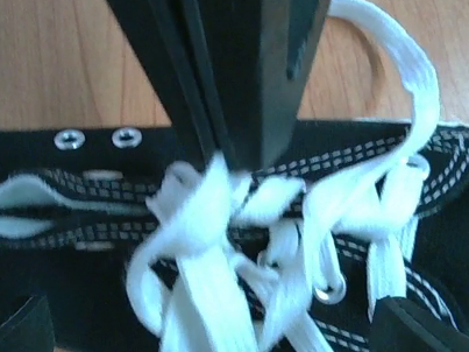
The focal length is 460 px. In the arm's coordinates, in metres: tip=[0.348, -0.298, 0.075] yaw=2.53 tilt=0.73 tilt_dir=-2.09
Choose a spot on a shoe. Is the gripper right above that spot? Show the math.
Shoe: at (420, 218)
Spot straight below the gripper: (212, 326)
Offset right in the picture ≈ 0.054 m
Offset up in the picture ≈ 0.026 m
Picture right, in the arm's axes = (cos(yaw), sin(yaw)) = (cos(2.53), sin(2.53)) = (-0.819, 0.574)
Picture up, in the arm's axes = (-sin(yaw), cos(yaw)) = (-0.574, -0.819)
Move = offset right · picture right + offset up · picture up = 0.054 · (-0.819, 0.574) + 0.026 · (-0.574, -0.819) = (-0.059, 0.010) m
New position = tip + move = (0.348, -0.298) + (-0.059, 0.010) = (0.289, -0.288) m
Distance to move = √((-0.059)² + 0.010²) = 0.060 m
Lined up (within 0.02 m)? 0.060 ≥ 0.02, so no
